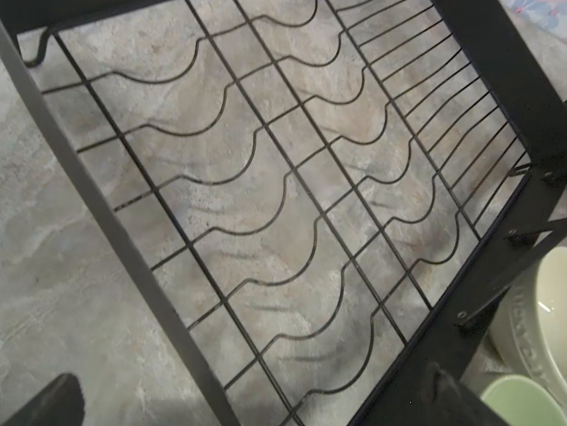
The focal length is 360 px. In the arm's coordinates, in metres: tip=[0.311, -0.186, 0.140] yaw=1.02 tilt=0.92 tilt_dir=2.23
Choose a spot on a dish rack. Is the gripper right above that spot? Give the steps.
Dish rack: pixel (309, 129)
Spot straight below the gripper: (161, 358)
Offset right in the image ≈ 0.096 m
Offset up in the image ≈ 0.151 m
Image right, in the arm's axes = (cos(yaw), sin(yaw)) = (cos(1.02), sin(1.02)) = (0.523, 0.852)
Image up, in the arm's axes = (-sin(yaw), cos(yaw)) = (-0.852, 0.523)
Move = offset right * image right + offset up * image up = 0.096 * (0.523, 0.852) + 0.151 * (-0.852, 0.523) = (-0.078, 0.161) m
Target = tip + move = (0.311, -0.186) + (-0.078, 0.161) = (0.233, -0.025) m
Length of the move = sqrt((-0.078)^2 + 0.161^2) = 0.179 m
Lined up (within 0.02 m)? 0.179 >= 0.02, so no
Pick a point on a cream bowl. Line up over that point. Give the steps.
Cream bowl: pixel (557, 328)
Spot straight below the gripper: (161, 358)
Offset right in the image ≈ 0.330 m
Offset up in the image ≈ 0.016 m
Image right, in the arm's axes = (cos(yaw), sin(yaw)) = (cos(1.02), sin(1.02)) = (0.523, 0.852)
Image up, in the arm's axes = (-sin(yaw), cos(yaw)) = (-0.852, 0.523)
Move = offset right * image right + offset up * image up = 0.330 * (0.523, 0.852) + 0.016 * (-0.852, 0.523) = (0.159, 0.290) m
Target = tip + move = (0.311, -0.186) + (0.159, 0.290) = (0.470, 0.104) m
Length of the move = sqrt(0.159^2 + 0.290^2) = 0.331 m
Already lined up (within 0.02 m)? 0.331 >= 0.02, so no
